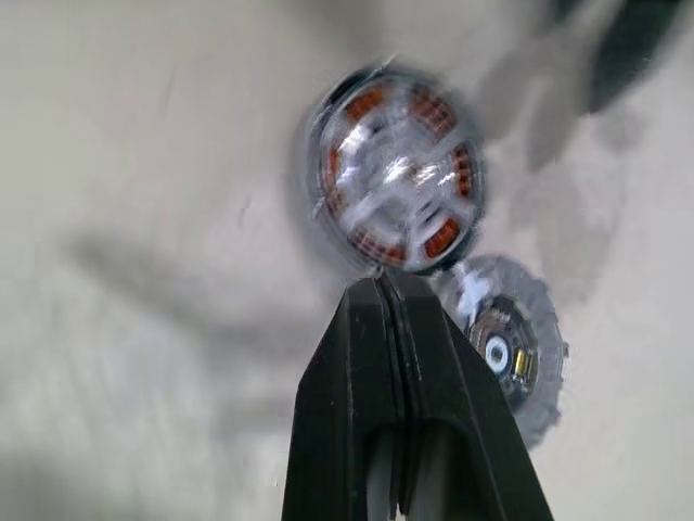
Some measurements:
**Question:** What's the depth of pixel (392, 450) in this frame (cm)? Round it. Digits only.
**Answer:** 6

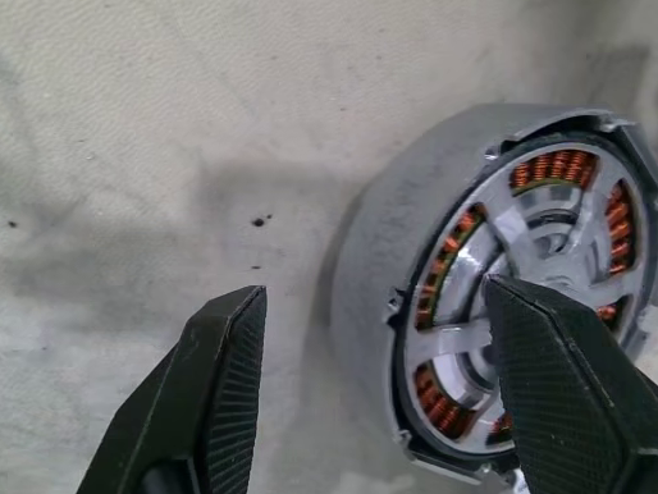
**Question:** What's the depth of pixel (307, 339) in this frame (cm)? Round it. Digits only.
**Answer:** 14

